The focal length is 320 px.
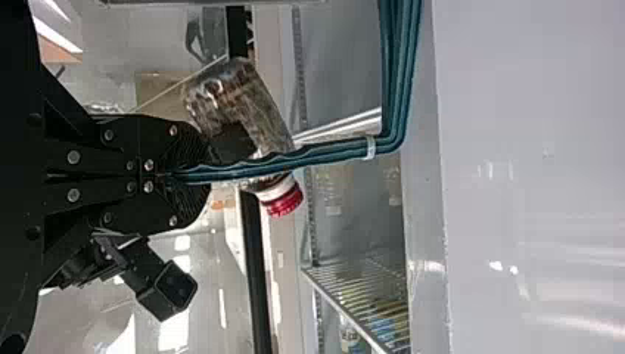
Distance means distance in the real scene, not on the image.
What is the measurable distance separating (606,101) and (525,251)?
0.417ft

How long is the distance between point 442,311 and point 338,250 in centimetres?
50.2

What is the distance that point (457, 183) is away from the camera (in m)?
0.211

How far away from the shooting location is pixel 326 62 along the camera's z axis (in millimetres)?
654

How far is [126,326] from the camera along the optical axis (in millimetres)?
653

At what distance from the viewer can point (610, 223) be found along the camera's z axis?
0.239 m

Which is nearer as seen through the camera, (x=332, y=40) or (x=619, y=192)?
(x=619, y=192)

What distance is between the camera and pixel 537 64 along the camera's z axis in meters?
0.222

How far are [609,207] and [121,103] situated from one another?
0.787m

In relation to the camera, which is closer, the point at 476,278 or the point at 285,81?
the point at 476,278

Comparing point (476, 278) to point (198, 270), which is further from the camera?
point (198, 270)

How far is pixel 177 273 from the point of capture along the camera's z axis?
13.87 inches

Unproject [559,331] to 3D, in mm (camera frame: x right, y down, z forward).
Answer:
(184, 116, 236)

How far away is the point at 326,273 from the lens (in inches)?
26.01

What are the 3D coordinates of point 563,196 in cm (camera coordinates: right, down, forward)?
(18.3, 1.6, 23.1)

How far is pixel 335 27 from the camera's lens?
0.624m

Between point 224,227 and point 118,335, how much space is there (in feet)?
0.984
